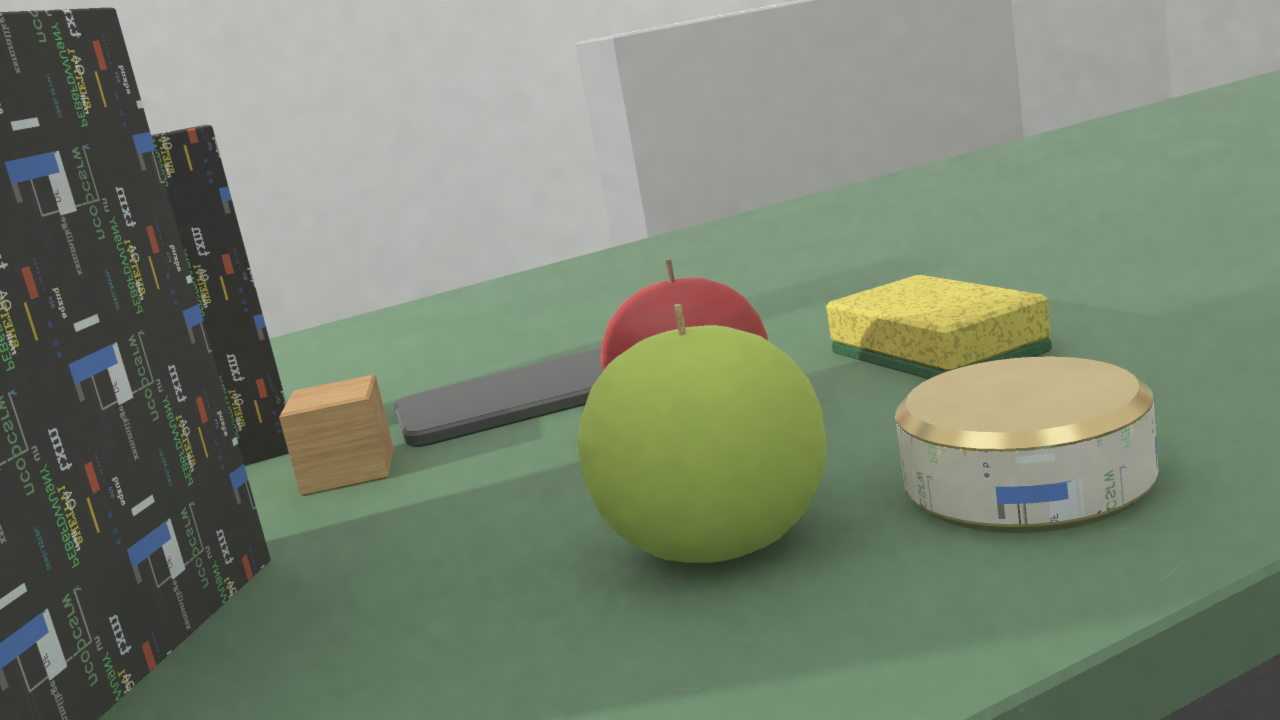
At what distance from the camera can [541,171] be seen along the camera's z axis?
9.427 feet

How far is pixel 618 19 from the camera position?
9.300 feet

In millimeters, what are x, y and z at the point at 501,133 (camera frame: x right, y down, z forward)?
(-323, -528, 2833)

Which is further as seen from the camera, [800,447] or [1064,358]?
[1064,358]

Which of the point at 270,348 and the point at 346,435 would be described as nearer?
the point at 346,435

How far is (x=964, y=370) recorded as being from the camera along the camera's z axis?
45.1 centimetres

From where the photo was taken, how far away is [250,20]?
265.9cm

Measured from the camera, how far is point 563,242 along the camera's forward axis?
292.3 cm

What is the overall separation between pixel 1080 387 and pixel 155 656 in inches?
12.85

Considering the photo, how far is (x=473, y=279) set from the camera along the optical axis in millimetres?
2895

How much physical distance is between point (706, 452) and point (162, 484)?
0.195m

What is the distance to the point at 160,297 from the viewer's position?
435 millimetres

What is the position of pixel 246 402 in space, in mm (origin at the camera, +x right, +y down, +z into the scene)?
(-198, 21, 611)

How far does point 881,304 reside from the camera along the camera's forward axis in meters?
0.594

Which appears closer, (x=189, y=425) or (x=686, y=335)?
(x=686, y=335)

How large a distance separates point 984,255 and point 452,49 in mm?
2193
